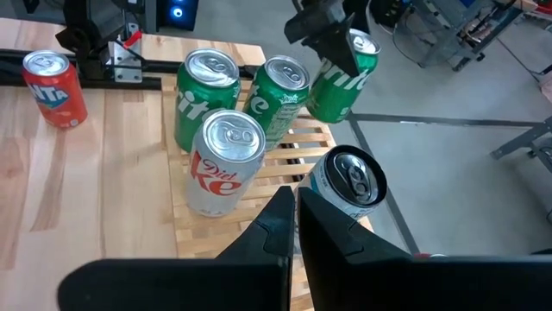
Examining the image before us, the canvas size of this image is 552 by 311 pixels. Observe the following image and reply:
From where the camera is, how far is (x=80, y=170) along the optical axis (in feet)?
1.508

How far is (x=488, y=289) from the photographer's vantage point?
0.035 meters

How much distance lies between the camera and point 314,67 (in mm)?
2303

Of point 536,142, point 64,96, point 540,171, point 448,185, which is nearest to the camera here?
point 64,96

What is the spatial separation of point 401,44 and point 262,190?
10.915 ft

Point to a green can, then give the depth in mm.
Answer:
(342,75), 348 mm

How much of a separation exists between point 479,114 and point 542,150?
659mm

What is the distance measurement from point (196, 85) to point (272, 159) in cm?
16.6

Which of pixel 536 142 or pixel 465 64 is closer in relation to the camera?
pixel 536 142

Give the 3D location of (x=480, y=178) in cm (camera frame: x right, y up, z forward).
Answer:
(164.0, -20.3, 220.0)

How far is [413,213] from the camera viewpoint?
1.766 m

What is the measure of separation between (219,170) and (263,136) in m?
0.049

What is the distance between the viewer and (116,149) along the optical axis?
50.0 cm

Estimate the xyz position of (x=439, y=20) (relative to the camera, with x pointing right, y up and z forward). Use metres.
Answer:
(1.828, 1.461, 3.065)

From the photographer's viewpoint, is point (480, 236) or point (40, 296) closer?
point (40, 296)

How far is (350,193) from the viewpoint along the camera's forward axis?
20.2cm

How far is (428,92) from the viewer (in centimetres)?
270.5

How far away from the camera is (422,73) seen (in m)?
2.876
